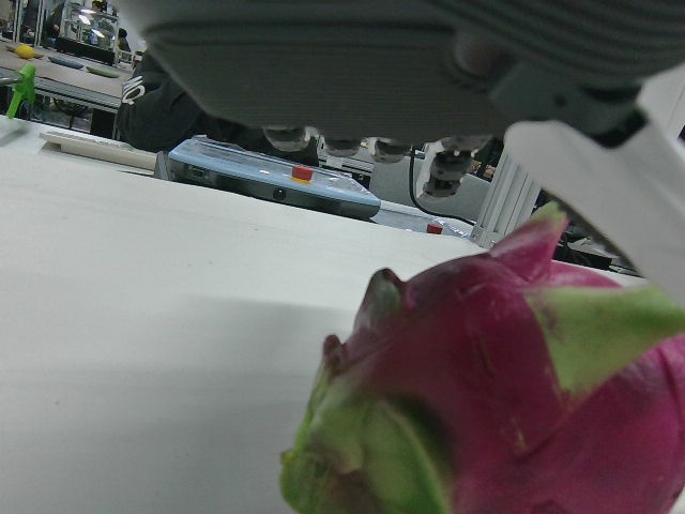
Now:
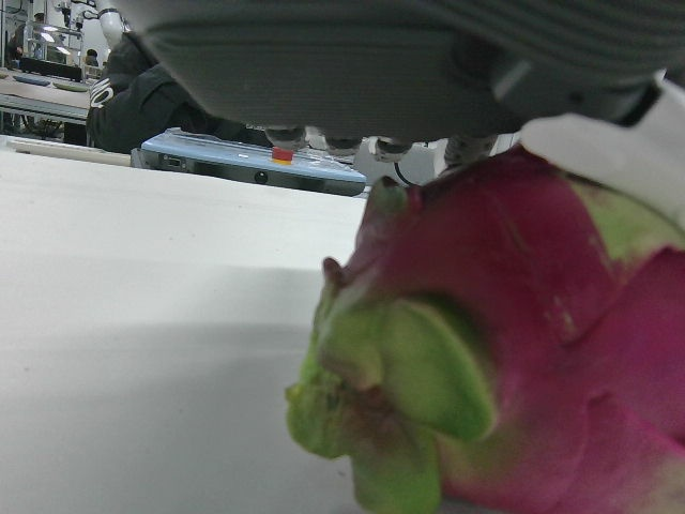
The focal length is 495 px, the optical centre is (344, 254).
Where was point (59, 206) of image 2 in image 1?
[90, 223]
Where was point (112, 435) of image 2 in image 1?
[130, 477]
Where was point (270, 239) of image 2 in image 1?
[282, 269]
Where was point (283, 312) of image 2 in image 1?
[286, 354]
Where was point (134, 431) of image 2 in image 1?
[148, 474]
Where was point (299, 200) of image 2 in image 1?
[313, 224]
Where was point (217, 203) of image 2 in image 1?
[236, 225]
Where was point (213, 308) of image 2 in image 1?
[224, 347]
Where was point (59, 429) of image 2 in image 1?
[86, 468]
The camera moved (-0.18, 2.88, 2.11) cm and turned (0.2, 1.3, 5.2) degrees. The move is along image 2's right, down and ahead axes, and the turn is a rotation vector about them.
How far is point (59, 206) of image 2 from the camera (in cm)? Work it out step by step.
Same point in image 1: (90, 223)
Lens distortion: small
Corrected for the turn = (90, 223) rotated by (-0.2, -1.3, -5.2) degrees = (74, 248)
Parallax in y = 248 - 206 = 42 px
Pixels from centre = 248 - 254 = -6 px
Depth = (focal length · move down - pixels from centre · move ahead) / parallax = (495 · 2.88 - (-6) · 2.11) / 42 = (1425.6 - (-12.66)) / 42 = 1438.26 / 42 = 34.2 cm
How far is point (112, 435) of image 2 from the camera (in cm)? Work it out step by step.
Same point in image 1: (130, 477)
Lens distortion: small
Corrected for the turn = (130, 477) rotated by (-0.2, -1.3, -5.2) degrees = (138, 500)
Parallax in y = 500 - 435 = 65 px
Pixels from centre = 500 - 254 = 246 px
Depth = (focal length · move down - pixels from centre · move ahead) / parallax = (495 · 2.88 - 246 · 2.11) / 65 = (1425.6 - 519.06) / 65 = 906.54 / 65 = 13.9 cm
